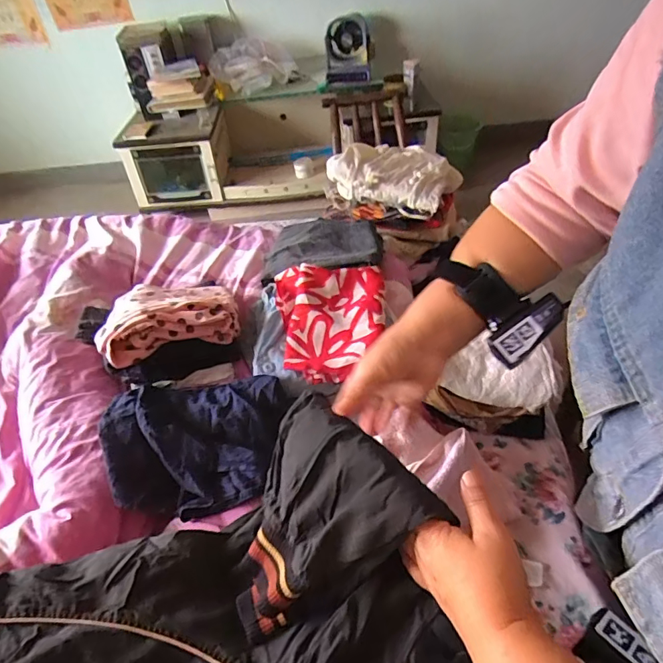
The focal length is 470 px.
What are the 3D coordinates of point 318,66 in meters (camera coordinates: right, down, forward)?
(-0.059, -1.200, 2.110)

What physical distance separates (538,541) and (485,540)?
35.6cm

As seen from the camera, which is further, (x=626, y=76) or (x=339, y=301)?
(x=339, y=301)

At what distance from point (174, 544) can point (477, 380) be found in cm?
45.8

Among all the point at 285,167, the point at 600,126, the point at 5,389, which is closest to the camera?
the point at 600,126

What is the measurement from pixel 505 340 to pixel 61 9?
2665 millimetres

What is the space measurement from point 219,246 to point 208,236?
4.5 cm

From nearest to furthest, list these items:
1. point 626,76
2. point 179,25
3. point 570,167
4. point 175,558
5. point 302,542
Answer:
1. point 626,76
2. point 570,167
3. point 302,542
4. point 175,558
5. point 179,25

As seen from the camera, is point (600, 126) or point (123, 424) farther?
point (123, 424)

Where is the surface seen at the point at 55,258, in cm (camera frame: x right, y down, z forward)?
(-61.6, -16.4, 104.0)

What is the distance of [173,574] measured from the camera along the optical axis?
435 mm

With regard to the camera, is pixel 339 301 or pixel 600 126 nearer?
pixel 600 126

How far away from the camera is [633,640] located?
11.01 inches

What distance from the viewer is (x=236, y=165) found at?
2361 mm

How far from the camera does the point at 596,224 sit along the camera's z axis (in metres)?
0.358

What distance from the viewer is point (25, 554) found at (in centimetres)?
52.3

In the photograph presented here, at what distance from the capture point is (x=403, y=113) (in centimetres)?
202.8

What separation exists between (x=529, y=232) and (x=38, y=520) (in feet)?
2.028

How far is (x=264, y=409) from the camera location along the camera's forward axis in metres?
0.655

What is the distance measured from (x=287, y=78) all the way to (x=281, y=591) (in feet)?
6.877

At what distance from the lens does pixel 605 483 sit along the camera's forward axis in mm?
344

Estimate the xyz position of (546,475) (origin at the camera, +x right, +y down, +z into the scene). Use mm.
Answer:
(303, 203, 657)

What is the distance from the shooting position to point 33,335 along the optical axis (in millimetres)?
798
